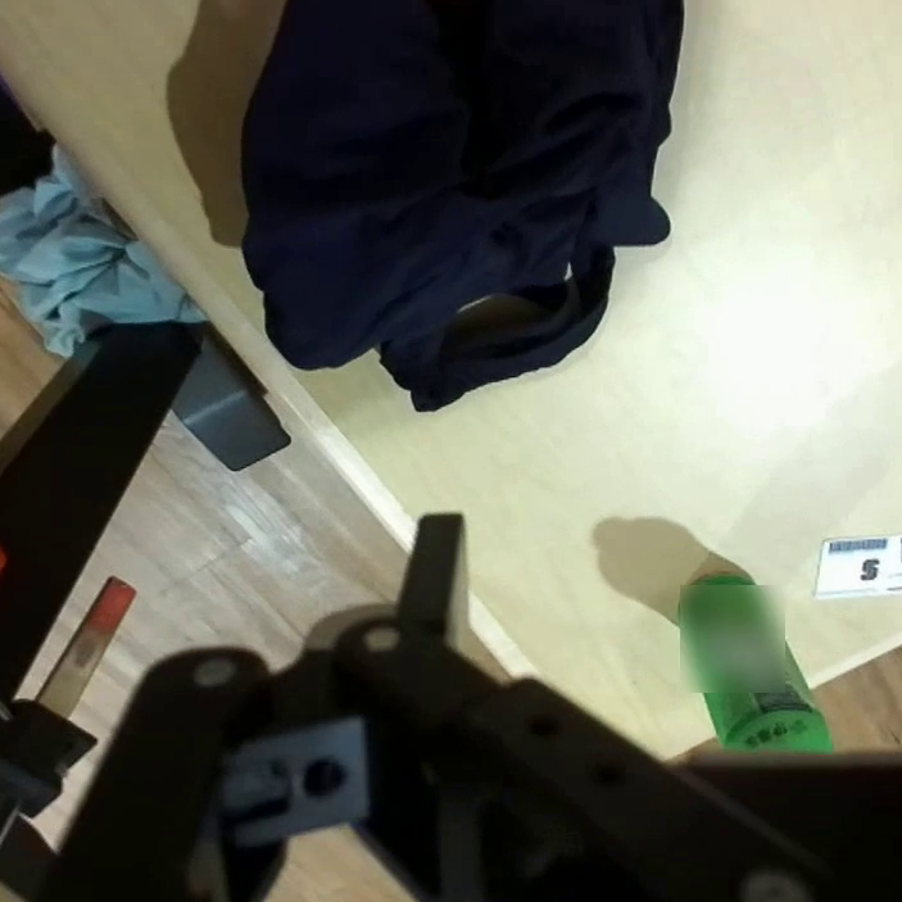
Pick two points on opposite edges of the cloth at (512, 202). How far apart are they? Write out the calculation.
Actual size ≈ 21.2 cm
Edge pixels: (246, 202), (657, 202)
Apparent size = 657 - 246 = 411 px
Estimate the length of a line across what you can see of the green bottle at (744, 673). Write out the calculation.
Actual size ≈ 6.4 cm
Edge pixels: (703, 693), (790, 653)
Apparent size = √((790 - 703)² + (693 - 653)²) = 96 px
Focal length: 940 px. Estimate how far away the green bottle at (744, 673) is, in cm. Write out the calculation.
Depth = focal length · actual size / apparent size = 940 · 6.4 / 96 = 62.7 cm
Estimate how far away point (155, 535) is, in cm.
116.9
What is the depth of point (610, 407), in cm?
62.9
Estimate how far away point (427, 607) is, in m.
0.126
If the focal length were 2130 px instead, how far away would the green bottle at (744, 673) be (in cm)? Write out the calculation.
Depth = focal length · actual size / apparent size = 2130 · 6.4 / 96 = 142.0 cm
